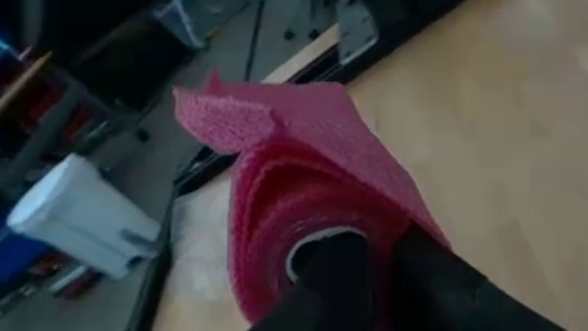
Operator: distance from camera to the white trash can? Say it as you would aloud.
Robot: Eight feet.
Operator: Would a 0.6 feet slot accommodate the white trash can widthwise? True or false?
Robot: False.
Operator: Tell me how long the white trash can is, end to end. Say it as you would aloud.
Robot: Two feet.
